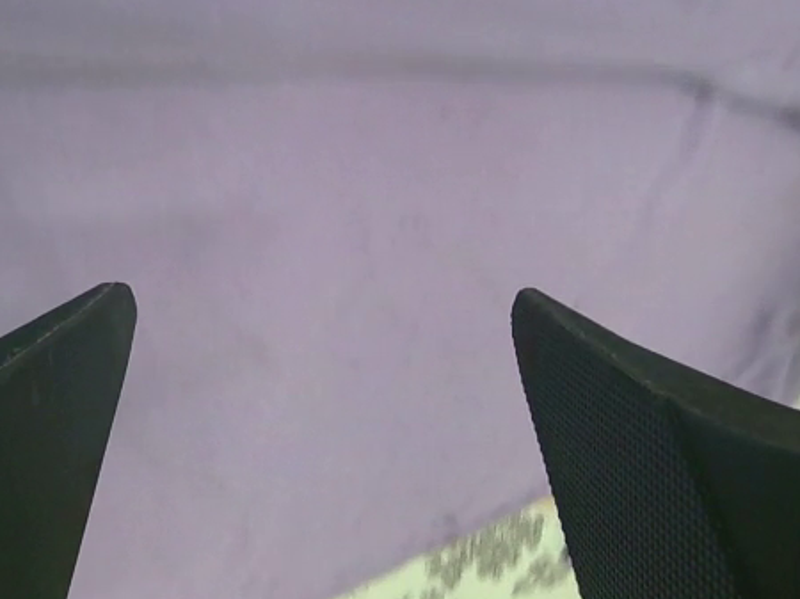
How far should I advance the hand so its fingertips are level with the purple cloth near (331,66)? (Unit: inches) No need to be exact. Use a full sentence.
In the pointing direction, the distance still to close between the jaws and the purple cloth near (331,66) is 5 in.

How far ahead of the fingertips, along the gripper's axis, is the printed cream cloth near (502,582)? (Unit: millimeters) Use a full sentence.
The fingertips would come level with the printed cream cloth near (502,582) after a forward move of 8 mm.

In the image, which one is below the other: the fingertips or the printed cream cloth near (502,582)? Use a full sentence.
The printed cream cloth near (502,582) appears below the fingertips in the image.

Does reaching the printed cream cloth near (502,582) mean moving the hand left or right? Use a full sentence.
To line up with the printed cream cloth near (502,582), the gripper must shift right.

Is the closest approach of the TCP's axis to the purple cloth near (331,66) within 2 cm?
no

